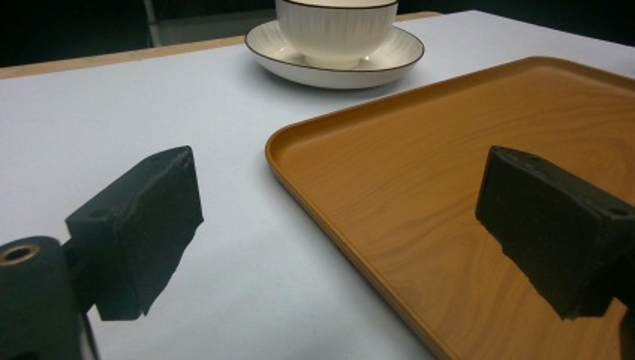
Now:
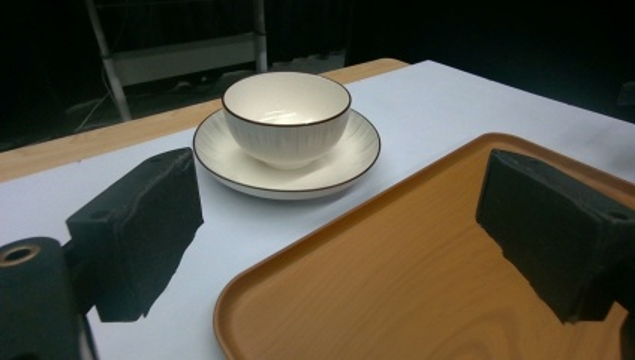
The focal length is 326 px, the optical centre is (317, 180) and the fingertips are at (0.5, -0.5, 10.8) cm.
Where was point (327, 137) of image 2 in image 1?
[374, 27]
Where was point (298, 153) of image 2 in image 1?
[346, 41]
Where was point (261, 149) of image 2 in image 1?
[310, 37]
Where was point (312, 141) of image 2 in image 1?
[360, 28]
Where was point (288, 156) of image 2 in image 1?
[336, 45]
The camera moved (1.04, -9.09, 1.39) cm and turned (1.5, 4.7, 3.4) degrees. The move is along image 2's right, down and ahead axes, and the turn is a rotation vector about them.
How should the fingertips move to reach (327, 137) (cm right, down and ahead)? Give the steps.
In image 1: (374, 27)
Lens distortion: small
Corrected for the turn = (374, 27) rotated by (-1.5, -4.7, -3.4) degrees = (338, 36)
Shift in y = 36 - 137 = -101 px
Pixels from centre = 36 - 180 = -144 px
Depth = (focal length * move down - pixels from centre * move ahead) / shift = (326 * (-9.09) - (-144) * 1.39) / (-101) = (-2963.34 - (-200.16)) / (-101) = -2763.18 / (-101) = 27.4 cm
Right of the camera = (x - centre x) * depth / focal length = (327 - 317) * 27.4 / 326 = 0.8 cm
Down from the camera = (y - centre y) * depth / focal length = (137 - 180) * 27.4 / 326 = -3.6 cm
From the fingertips = (right, down, depth) - fingertips = (0.8, -3.6, 27.4) - (0.5, -0.5, 10.8) = (0.3, -3.1, 16.6) cm
Between the fingers? no
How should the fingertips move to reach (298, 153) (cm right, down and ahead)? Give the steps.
In image 1: (346, 41)
Lens distortion: small
Corrected for the turn = (346, 41) rotated by (-1.5, -4.7, -3.4) degrees = (311, 51)
Shift in y = 51 - 153 = -102 px
Pixels from centre = 51 - 180 = -129 px
Depth = (focal length * move down - pixels from centre * move ahead) / shift = (326 * (-9.09) - (-129) * 1.39) / (-102) = (-2963.34 - (-179.31)) / (-102) = -2784.03 / (-102) = 27.3 cm
Right of the camera = (x - centre x) * depth / focal length = (298 - 317) * 27.3 / 326 = -1.6 cm
Down from the camera = (y - centre y) * depth / focal length = (153 - 180) * 27.3 / 326 = -2.3 cm
From the fingertips = (right, down, depth) - fingertips = (-1.6, -2.3, 27.3) - (0.5, -0.5, 10.8) = (-2.1, -1.8, 16.5) cm
Between the fingers? no
